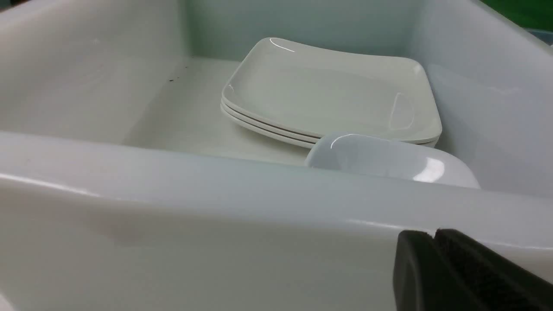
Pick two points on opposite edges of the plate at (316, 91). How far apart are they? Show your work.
True size ≈ 23.5 cm
Edge pixels: (230, 77), (436, 109)
Size in pixels = √((436 − 230)² + (109 − 77)²) = 208 px
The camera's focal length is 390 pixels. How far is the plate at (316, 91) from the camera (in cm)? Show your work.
Distance = focal length × true size / size in pixels = 390 × 23.5 / 208 = 44.1 cm
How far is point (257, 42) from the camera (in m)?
0.567
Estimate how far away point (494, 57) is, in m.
0.356
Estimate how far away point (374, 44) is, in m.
0.569
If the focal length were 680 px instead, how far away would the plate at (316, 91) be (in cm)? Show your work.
Distance = focal length × true size / size in pixels = 680 × 23.5 / 208 = 76.8 cm
